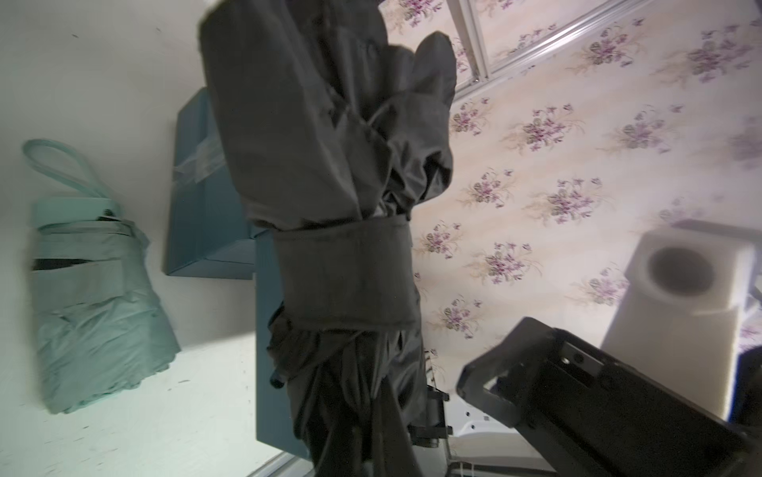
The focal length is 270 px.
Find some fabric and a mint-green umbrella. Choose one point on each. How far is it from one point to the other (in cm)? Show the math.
Fabric: at (330, 165), depth ≈ 7.0 cm
Mint-green umbrella: at (94, 309), depth ≈ 21.2 cm
Offset in the image plane ≈ 22.4 cm
Depth offset = 21.2 - 7.0 = 14.2 cm
Distance = √(offset in the image plane² + depth offset²) = √(22.4² + 14.2²) = 26.5 cm
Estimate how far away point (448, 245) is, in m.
0.887
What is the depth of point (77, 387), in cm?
20.3
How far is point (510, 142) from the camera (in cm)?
82.9
